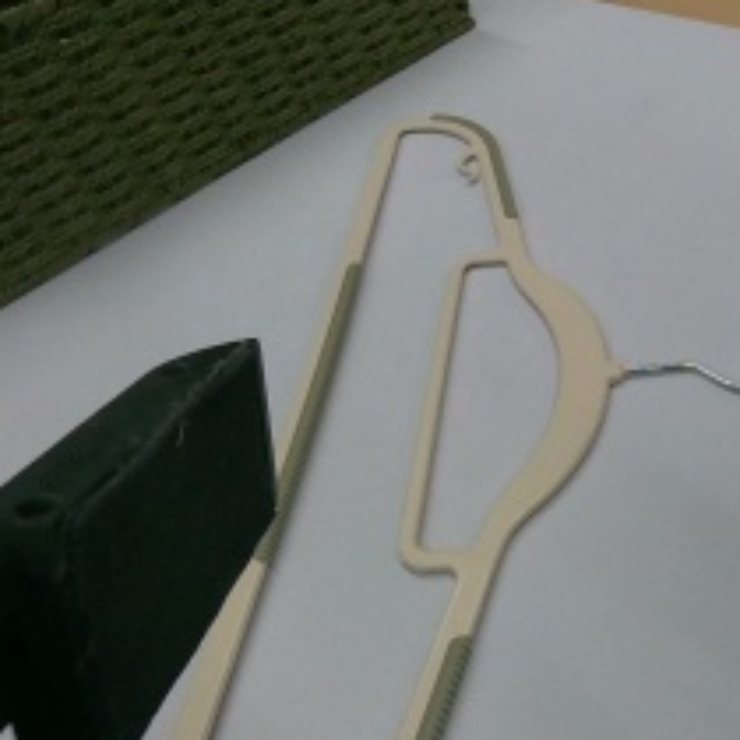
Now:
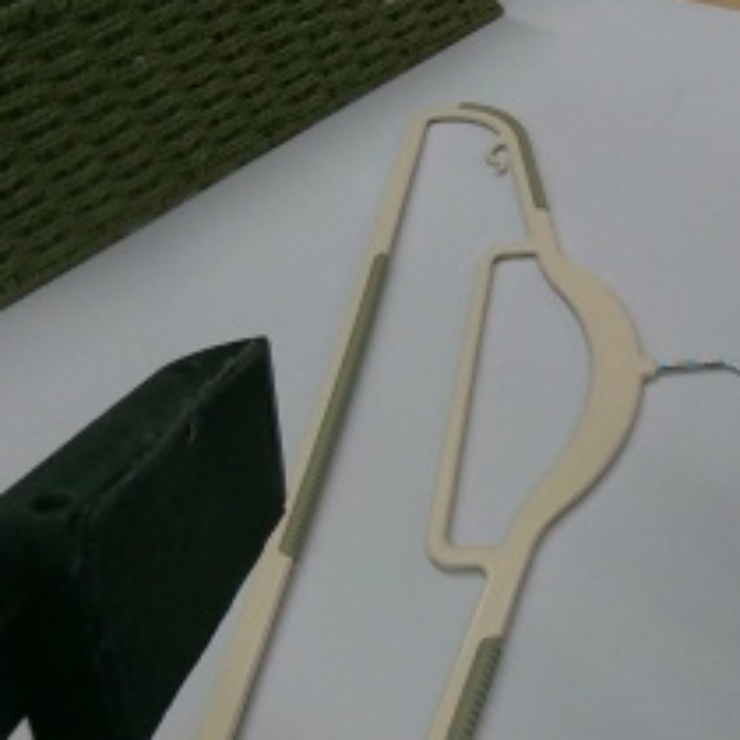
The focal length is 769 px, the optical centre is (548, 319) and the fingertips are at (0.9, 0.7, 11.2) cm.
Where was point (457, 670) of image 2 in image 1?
[428, 670]
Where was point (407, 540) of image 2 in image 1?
[378, 544]
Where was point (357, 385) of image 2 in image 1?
[330, 392]
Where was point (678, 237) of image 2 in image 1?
[645, 244]
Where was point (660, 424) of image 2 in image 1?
[628, 426]
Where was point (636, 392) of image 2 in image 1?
[603, 396]
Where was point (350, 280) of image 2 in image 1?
[324, 289]
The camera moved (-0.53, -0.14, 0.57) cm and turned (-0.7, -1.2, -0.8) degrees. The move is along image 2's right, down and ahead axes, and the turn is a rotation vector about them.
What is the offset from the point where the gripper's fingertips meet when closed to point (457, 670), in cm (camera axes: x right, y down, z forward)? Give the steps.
In image 1: (428, 670)
Lens distortion: small
With the camera's turn undone = (428, 670) rotated by (0.7, 1.2, 0.8) degrees = (440, 656)
Shift in x = 440 - 457 = -17 px
Pixels from centre = 440 - 548 = -108 px
Depth = (focal length * move right - pixels from centre * move ahead) / shift = (769 * (-0.53) - (-108) * 0.57) / (-17) = (-407.57 - (-61.56)) / (-17) = -346.01 / (-17) = 20.4 cm
Right of the camera = (x - centre x) * depth / focal length = (457 - 548) * 20.4 / 769 = -2.4 cm
Down from the camera = (y - centre y) * depth / focal length = (670 - 319) * 20.4 / 769 = 9.3 cm
From the fingertips = (right, down, depth) - fingertips = (-2.4, 9.3, 20.4) - (0.9, 0.7, 11.2) = (-3.3, 8.6, 9.2) cm
Would closing now pinch that exact spot? no
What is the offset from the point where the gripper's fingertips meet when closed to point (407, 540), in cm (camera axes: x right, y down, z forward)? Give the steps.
In image 1: (378, 544)
Lens distortion: small, but the shift is too small to rely on once the turn is undone
Depth by eye ≈ 24.9 cm
Right of the camera = (x - centre x) * depth / focal length = (407 - 548) * 24.9 / 769 = -4.6 cm
Down from the camera = (y - centre y) * depth / focal length = (540 - 319) * 24.9 / 769 = 7.2 cm
From the fingertips = (right, down, depth) - fingertips = (-4.6, 7.2, 24.9) - (0.9, 0.7, 11.2) = (-5.5, 6.5, 13.7) cm
Would closing now pinch that exact spot? no
